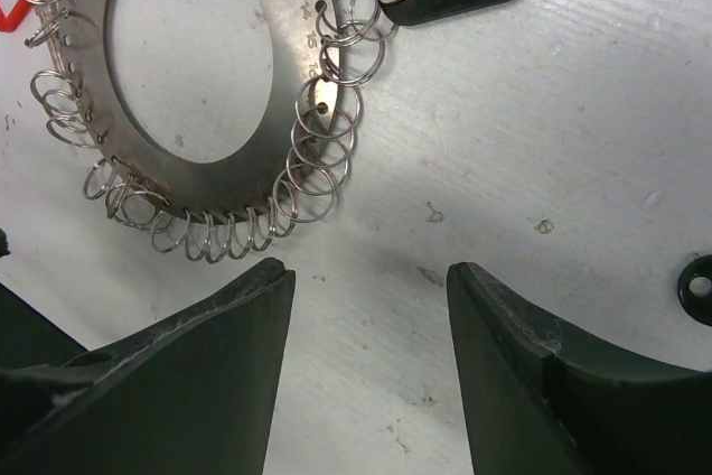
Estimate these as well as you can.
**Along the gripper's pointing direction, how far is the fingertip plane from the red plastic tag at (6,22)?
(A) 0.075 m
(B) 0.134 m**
B

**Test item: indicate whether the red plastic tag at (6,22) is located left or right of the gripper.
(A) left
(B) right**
A

